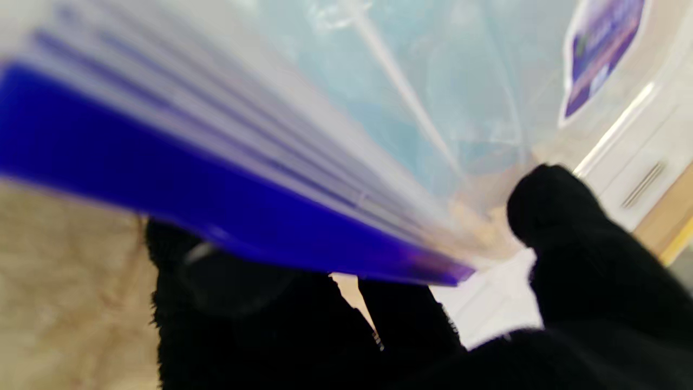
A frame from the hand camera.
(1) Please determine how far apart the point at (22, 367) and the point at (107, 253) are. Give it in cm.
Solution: 5.9 centimeters.
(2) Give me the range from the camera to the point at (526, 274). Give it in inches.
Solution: 14.3 inches.
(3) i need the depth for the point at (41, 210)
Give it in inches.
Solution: 3.3 inches.
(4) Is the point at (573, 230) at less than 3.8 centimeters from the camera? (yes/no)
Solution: No.
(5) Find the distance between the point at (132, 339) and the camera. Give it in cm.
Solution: 13.4 centimeters.
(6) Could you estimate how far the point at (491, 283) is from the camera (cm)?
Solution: 37.0 centimeters.
